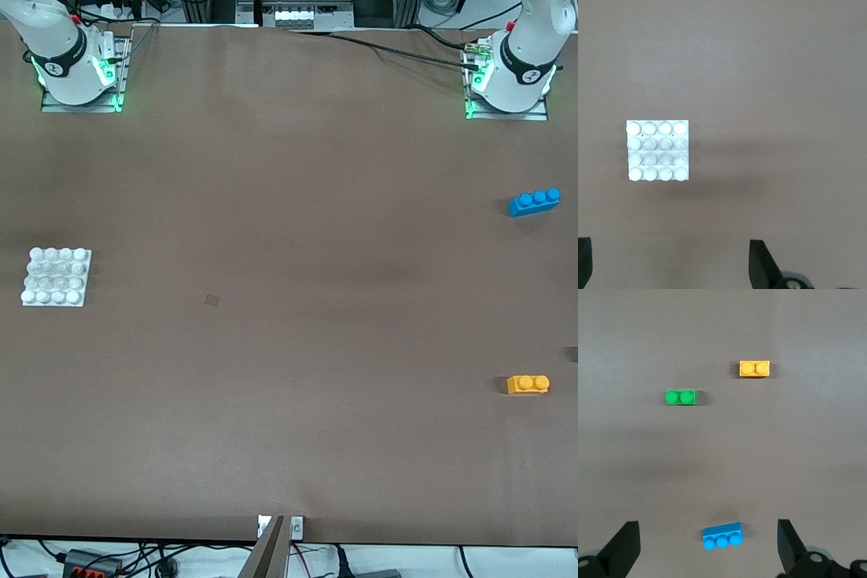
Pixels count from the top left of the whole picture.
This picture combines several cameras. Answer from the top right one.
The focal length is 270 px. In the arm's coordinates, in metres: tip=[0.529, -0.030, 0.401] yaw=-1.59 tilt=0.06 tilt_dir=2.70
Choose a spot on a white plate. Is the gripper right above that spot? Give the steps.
White plate: pixel (658, 151)
Where the gripper would land: (688, 143)
Offset right in the picture: about -0.063 m
Offset up in the picture: about -0.015 m
Picture right, in the arm's axes = (cos(yaw), sin(yaw)) = (cos(-1.59), sin(-1.59)) = (-0.019, -1.000)
Picture up, in the arm's axes = (-sin(yaw), cos(yaw)) = (1.000, -0.019)
Move = offset right * picture right + offset up * picture up = -0.063 * (-0.019, -1.000) + (-0.015) * (1.000, -0.019) = (-0.014, 0.063) m
Goal = tip + move = (0.529, -0.030) + (-0.014, 0.063) = (0.515, 0.033) m
Length of the move = sqrt((-0.014)^2 + 0.063^2) = 0.065 m
Lined up (within 0.02 m)? 0.065 >= 0.02, so no
